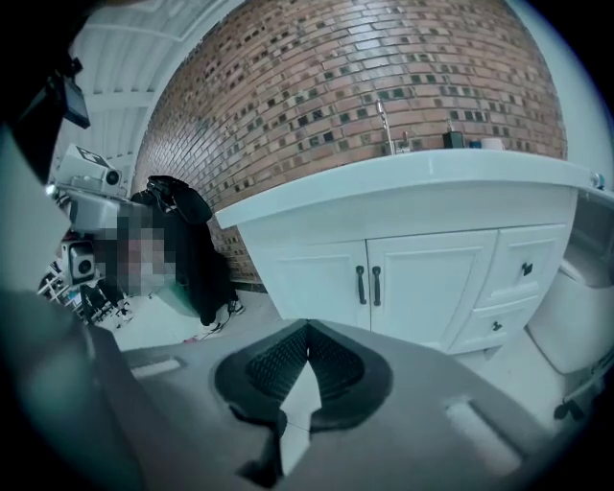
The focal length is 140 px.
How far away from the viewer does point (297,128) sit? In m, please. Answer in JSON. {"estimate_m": 0.60}
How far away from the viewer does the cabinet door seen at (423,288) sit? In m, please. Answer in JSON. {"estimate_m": 0.27}
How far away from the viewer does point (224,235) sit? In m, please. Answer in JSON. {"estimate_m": 1.18}
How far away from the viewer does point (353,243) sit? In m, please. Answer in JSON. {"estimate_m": 0.29}
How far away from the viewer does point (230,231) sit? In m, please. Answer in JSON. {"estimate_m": 1.13}
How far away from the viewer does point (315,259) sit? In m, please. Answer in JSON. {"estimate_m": 0.35}
